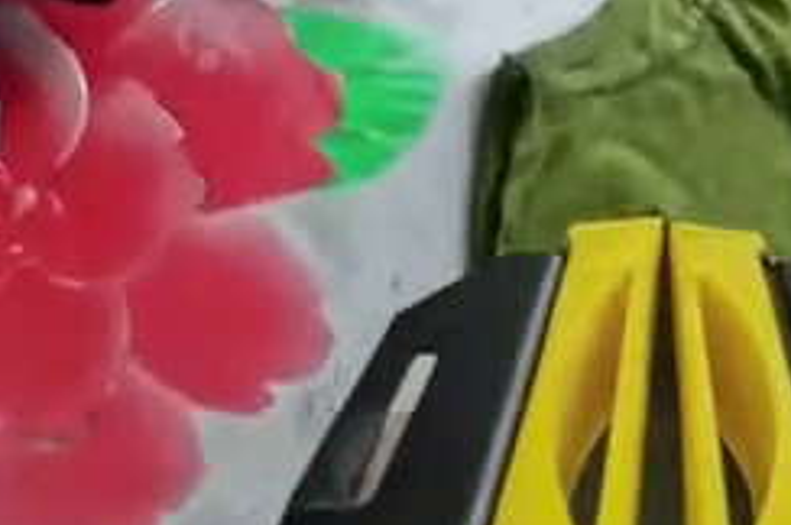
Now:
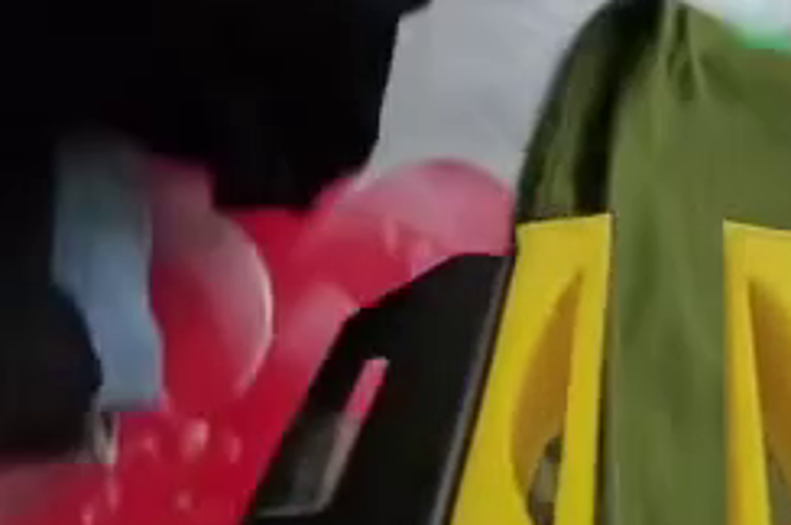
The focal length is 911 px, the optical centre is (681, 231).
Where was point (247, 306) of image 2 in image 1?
[68, 92]
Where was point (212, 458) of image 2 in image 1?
[39, 215]
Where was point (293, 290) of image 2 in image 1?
[104, 80]
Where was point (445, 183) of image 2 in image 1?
[228, 5]
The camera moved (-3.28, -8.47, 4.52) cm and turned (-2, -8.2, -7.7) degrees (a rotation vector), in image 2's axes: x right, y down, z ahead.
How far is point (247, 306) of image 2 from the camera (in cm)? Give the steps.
In image 1: (68, 92)
Lens distortion: too large to triangulate
Depth by eye ≈ 19.9 cm
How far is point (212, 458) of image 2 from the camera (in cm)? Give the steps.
In image 1: (39, 215)
Lens distortion: too large to triangulate
Depth by eye ≈ 18.7 cm
